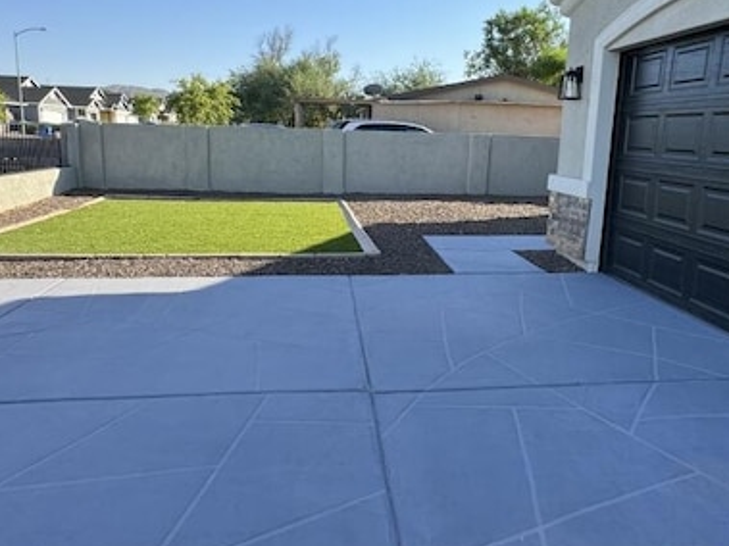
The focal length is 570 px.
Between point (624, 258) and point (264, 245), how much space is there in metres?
4.86

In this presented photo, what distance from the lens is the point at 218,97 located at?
35593mm

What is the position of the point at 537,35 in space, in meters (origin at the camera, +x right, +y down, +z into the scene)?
(13.03, -17.94, 41.15)

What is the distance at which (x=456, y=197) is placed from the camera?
15.2 meters

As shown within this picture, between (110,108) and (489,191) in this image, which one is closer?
(489,191)

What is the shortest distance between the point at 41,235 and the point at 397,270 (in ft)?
17.9

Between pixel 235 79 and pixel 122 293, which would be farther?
pixel 235 79

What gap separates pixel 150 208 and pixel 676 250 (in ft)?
31.7

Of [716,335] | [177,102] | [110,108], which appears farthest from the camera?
[110,108]

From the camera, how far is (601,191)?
698cm

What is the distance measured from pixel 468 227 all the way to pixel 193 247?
192 inches

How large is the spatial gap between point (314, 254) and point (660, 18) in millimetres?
4870

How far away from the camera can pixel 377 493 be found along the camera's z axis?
2.83m

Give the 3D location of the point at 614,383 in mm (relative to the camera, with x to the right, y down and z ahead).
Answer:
(1777, 774, 4034)

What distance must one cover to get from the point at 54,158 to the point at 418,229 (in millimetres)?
9677

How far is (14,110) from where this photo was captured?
184 ft

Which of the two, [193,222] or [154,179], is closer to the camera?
[193,222]

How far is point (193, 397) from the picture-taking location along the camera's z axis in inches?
148

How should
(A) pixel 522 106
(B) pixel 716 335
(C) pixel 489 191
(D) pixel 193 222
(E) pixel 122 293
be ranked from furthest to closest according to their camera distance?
(A) pixel 522 106 → (C) pixel 489 191 → (D) pixel 193 222 → (E) pixel 122 293 → (B) pixel 716 335

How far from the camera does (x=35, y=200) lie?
12.1 meters

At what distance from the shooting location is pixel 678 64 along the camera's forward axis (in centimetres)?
562

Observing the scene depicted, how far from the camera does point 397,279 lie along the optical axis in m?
6.67

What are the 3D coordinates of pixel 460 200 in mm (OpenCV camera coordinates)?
(2501, -1905, 14556)
